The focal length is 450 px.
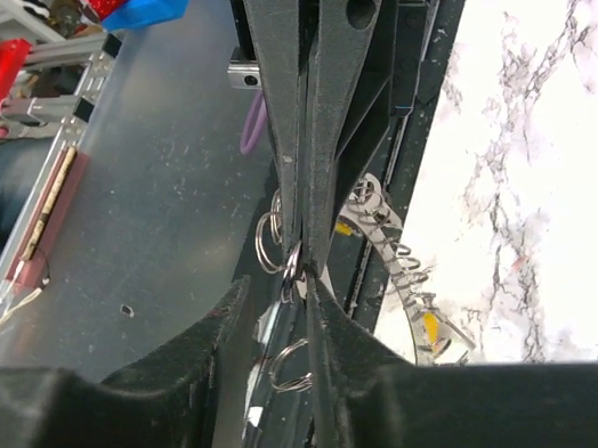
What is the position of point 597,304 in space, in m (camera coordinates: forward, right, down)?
(0.282, 0.190, 0.052)

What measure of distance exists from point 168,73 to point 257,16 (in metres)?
0.54

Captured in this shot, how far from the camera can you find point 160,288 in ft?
1.59

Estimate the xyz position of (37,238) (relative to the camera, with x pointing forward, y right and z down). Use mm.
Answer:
(576, -340, 19)

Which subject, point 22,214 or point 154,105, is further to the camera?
point 22,214

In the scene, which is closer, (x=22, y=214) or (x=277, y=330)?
(x=277, y=330)

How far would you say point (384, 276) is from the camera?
36.5cm

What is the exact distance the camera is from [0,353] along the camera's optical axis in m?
0.60

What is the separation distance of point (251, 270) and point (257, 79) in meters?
0.26

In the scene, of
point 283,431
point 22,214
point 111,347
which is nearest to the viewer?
point 283,431

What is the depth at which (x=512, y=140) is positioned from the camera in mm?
346

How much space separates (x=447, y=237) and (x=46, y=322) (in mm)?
507

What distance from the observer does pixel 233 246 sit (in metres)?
0.45

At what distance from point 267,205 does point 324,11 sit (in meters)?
0.33

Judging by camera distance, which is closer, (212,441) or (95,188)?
(212,441)

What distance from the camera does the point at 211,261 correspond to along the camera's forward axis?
46.0cm

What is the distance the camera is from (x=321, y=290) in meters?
0.13

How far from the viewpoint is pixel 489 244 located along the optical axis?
0.33 m

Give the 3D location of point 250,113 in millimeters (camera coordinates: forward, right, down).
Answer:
(501, -54, -123)

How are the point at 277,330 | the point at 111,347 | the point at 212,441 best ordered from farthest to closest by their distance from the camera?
the point at 111,347, the point at 277,330, the point at 212,441

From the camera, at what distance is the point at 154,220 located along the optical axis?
528 millimetres

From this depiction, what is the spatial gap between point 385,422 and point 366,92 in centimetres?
14.2

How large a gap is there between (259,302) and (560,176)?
0.27 m
